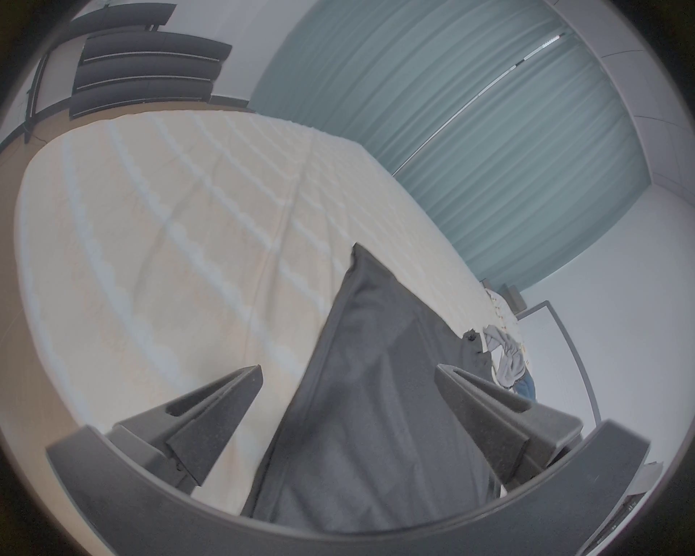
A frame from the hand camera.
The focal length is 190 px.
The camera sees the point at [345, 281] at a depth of 0.25 metres.
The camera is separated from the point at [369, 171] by 0.76 metres.
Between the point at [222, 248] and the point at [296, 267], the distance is 0.08 metres.
